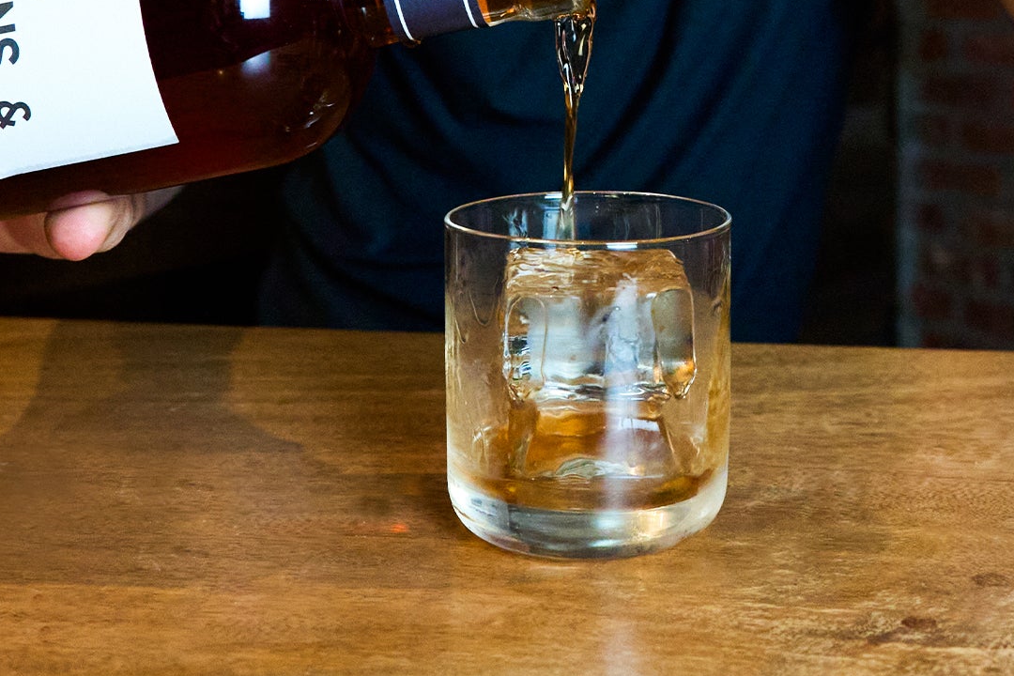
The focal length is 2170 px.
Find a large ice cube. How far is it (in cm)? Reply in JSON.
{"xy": [596, 361], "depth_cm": 55.9}
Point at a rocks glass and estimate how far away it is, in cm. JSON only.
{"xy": [588, 370], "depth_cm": 55.9}
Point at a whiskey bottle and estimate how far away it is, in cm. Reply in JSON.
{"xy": [90, 45], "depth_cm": 57.8}
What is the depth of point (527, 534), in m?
0.57
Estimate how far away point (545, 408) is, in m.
0.57
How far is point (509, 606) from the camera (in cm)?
55.6
